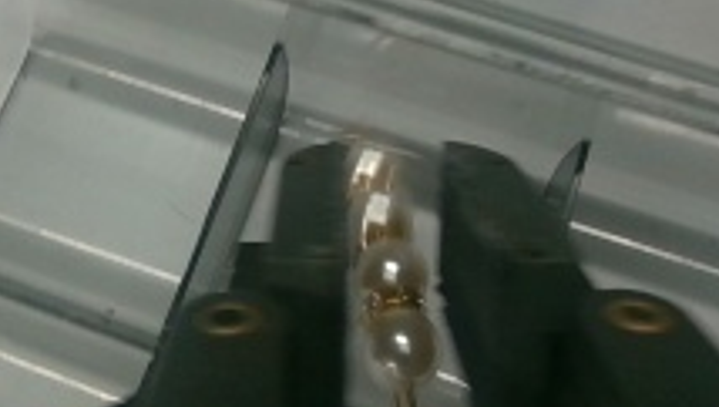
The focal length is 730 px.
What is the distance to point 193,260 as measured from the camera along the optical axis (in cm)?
14.2

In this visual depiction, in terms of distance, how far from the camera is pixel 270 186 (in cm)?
15.3

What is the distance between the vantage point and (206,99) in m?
0.156

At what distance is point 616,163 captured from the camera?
140 mm

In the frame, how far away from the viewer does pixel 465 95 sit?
13.3 cm

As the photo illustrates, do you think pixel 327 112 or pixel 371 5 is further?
pixel 327 112

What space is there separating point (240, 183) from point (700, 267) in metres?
0.094

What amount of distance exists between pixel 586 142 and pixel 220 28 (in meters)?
0.072

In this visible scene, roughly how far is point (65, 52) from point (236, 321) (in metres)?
0.113

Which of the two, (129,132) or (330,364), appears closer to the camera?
(330,364)

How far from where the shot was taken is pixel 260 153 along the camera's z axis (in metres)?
0.150

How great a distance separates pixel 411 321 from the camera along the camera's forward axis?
0.297ft

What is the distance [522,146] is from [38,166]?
0.102m

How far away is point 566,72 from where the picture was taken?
11.5 centimetres

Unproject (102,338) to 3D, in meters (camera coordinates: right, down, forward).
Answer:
(-0.052, 0.027, 0.146)

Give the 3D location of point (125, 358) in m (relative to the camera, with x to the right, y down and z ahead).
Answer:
(-0.047, 0.031, 0.145)

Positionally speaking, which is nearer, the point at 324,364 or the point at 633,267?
the point at 324,364
